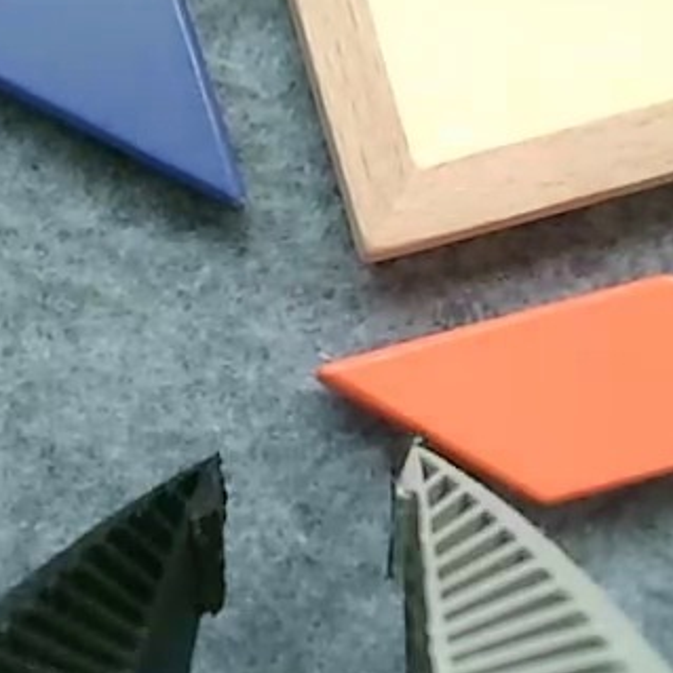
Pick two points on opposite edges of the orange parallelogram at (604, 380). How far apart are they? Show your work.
Actual span: about 2.5 cm
Endpoints: (582, 295), (631, 481)
Span in the image = sqrt((631 - 582)^2 + (481 - 295)^2) = 192 px
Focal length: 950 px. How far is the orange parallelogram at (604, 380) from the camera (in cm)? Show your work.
Depth = focal length * actual span / span in the image = 950 * 2.5 / 192 = 12.4 cm
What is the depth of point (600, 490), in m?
0.122
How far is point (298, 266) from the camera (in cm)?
13.6
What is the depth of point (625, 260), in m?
0.134
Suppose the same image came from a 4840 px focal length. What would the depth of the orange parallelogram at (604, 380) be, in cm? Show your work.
Depth = focal length * actual span / span in the image = 4840 * 2.5 / 192 = 63.0 cm
